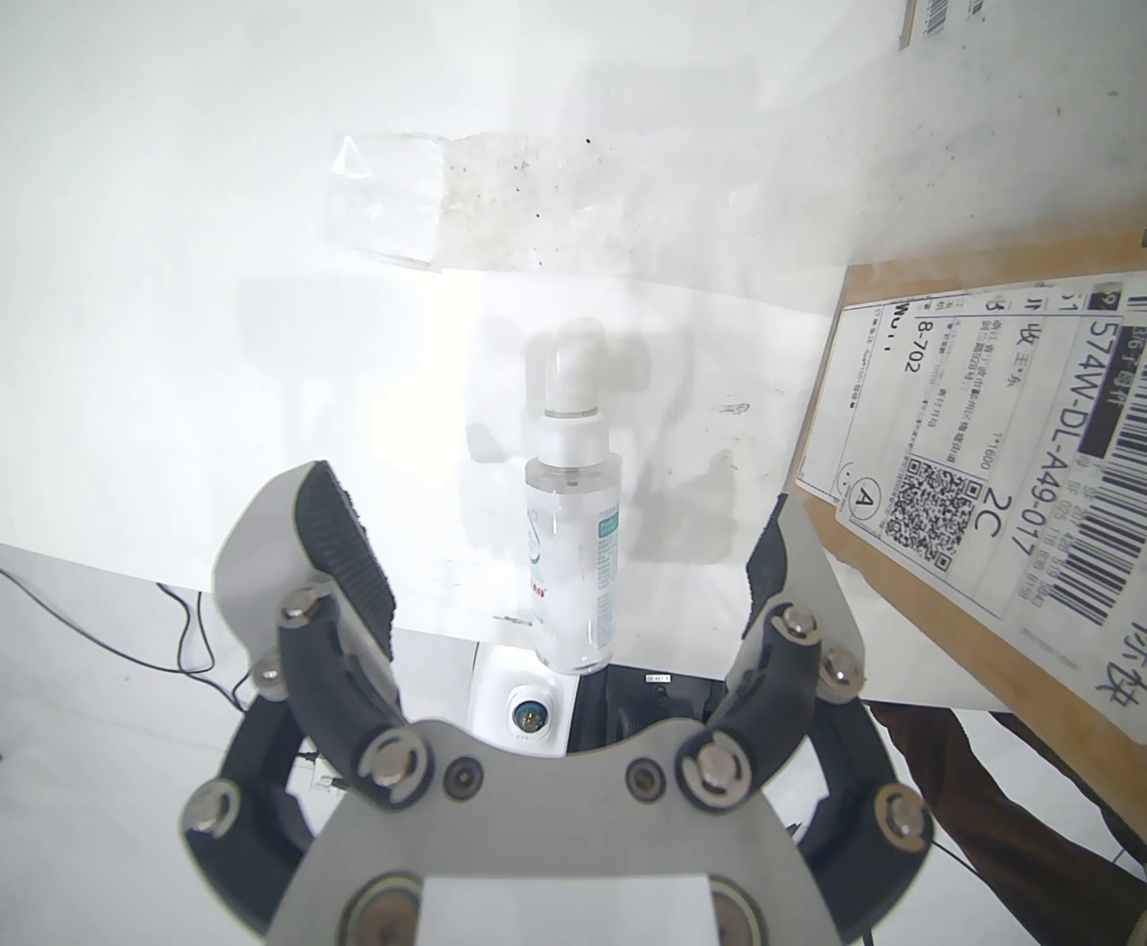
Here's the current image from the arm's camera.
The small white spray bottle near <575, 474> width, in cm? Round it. To grasp the small white spray bottle near <575, 474>, the gripper must open about 4 centimetres.
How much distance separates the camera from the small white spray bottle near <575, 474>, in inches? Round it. The small white spray bottle near <575, 474> lies at roughly 7 inches from the camera.
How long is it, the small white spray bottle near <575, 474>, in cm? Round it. The overall length of the small white spray bottle near <575, 474> works out to 15 centimetres.
